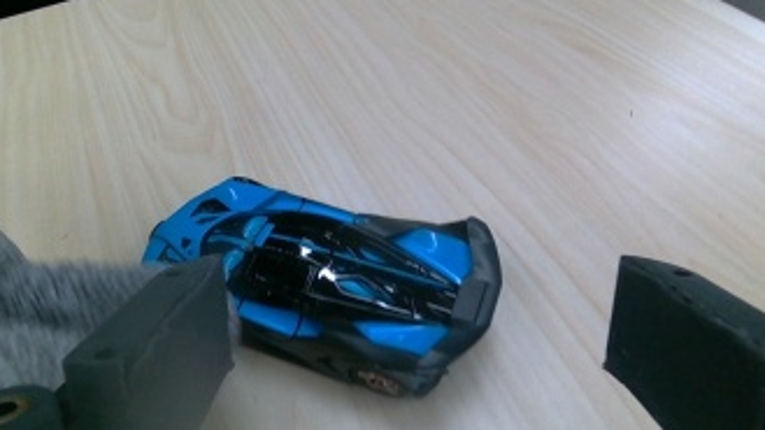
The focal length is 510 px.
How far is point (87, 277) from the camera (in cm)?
12.6
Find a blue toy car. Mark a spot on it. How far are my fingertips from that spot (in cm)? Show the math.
Where the fingertips would meet: pixel (413, 279), depth ≈ 11.2 cm
Blue toy car: pixel (366, 291), depth ≈ 18.2 cm
Forward = object depth - fingertip depth = 18.2 - 11.2 = 7.0 cm
Right of the fingertips ≈ -1.1 cm
Down from the fingertips ≈ 0.8 cm
Total distance = √(forward² + right² + down²) = √(7.0² + (-1.1)² + 0.8²) = 7.1 cm
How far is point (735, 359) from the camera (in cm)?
6.9
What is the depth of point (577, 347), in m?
0.195
